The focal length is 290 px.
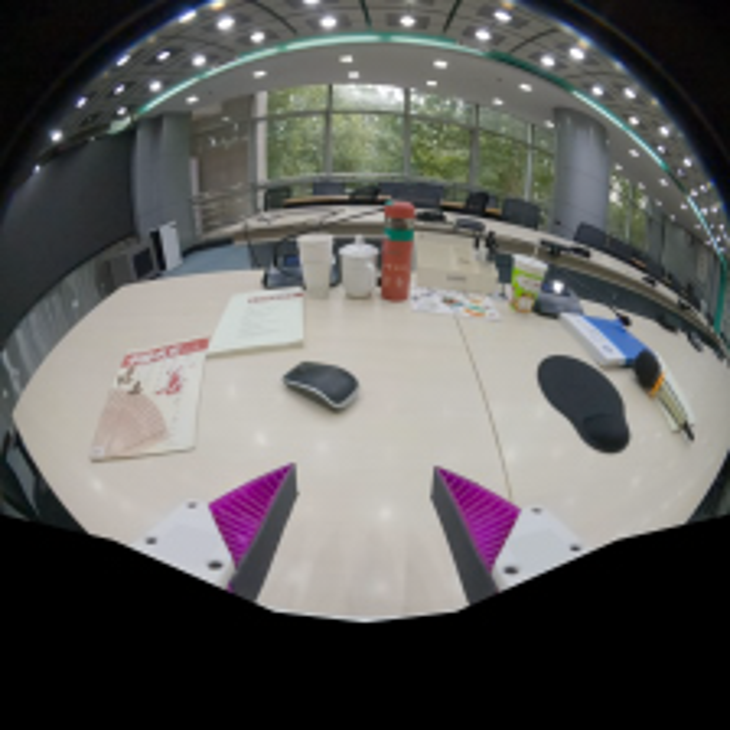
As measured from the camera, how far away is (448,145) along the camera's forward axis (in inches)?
157.67

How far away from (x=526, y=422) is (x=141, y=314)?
939 millimetres

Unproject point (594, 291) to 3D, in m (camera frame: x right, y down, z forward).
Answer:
(2.386, -0.753, 2.156)

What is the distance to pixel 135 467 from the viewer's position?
0.852 feet

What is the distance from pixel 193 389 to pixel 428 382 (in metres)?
0.361

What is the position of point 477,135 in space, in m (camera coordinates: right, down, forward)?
(2.154, -4.405, 3.769)

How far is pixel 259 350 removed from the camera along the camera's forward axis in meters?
0.470

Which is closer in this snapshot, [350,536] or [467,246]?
[350,536]

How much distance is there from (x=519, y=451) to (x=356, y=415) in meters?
0.217

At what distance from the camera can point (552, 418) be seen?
35.0cm

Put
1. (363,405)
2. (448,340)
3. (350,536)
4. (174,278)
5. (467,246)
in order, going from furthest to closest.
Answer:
(174,278), (467,246), (448,340), (363,405), (350,536)

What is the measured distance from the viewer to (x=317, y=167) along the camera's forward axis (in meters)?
4.332

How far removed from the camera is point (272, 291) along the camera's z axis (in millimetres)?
656

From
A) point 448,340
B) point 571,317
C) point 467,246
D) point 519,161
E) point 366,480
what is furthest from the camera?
point 519,161

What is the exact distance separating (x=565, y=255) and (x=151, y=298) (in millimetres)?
2307

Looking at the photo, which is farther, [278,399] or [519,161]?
[519,161]

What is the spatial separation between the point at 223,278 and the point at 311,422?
2.199 ft

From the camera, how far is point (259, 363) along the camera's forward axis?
0.445m

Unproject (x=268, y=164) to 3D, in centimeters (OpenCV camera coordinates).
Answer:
(-184.4, -380.4, 420.5)

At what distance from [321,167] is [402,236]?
5151 mm

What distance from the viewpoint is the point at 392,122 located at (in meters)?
3.726

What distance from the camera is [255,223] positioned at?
173.3cm
